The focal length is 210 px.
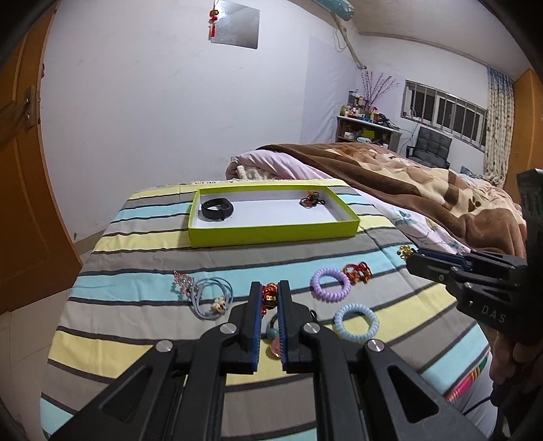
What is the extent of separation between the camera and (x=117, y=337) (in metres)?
0.16

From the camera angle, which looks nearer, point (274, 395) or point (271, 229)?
point (274, 395)

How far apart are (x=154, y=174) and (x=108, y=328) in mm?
1210

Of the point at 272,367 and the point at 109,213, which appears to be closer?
the point at 272,367

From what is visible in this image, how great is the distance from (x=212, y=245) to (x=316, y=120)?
2.10 metres

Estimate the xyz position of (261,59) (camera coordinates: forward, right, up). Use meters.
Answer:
(1.173, -0.049, 1.313)

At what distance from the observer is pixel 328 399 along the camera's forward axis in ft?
0.13

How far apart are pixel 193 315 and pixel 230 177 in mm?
730

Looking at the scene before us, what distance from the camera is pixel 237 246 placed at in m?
0.31

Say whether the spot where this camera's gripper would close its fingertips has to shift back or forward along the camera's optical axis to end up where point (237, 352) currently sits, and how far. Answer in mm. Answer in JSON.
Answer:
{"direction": "back", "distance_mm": 65}

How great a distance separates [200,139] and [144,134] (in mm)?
395

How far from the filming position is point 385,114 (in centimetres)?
199.2

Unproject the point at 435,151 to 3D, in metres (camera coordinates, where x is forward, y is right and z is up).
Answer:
(1.612, 1.851, 0.901)

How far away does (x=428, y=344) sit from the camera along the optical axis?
0.550 ft

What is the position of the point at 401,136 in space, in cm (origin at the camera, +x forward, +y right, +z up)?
(195.4, 163.2, 117.5)

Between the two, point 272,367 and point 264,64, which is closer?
point 272,367

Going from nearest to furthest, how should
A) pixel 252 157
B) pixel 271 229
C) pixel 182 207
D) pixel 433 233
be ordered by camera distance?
1. pixel 271 229
2. pixel 182 207
3. pixel 433 233
4. pixel 252 157

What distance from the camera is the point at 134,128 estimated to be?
0.91 meters

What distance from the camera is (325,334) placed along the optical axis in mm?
68

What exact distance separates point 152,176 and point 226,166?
1.855ft

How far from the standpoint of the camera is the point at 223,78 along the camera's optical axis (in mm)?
1097

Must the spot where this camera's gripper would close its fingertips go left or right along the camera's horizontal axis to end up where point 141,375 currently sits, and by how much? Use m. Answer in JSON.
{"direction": "left", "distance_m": 0.039}

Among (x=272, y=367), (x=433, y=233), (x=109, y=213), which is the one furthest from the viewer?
(x=109, y=213)

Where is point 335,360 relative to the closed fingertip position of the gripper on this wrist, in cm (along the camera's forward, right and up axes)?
(-7.7, 2.1, -0.5)

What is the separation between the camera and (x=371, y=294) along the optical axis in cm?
24.3

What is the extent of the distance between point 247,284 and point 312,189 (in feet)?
0.93

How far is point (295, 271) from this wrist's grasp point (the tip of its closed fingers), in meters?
0.15
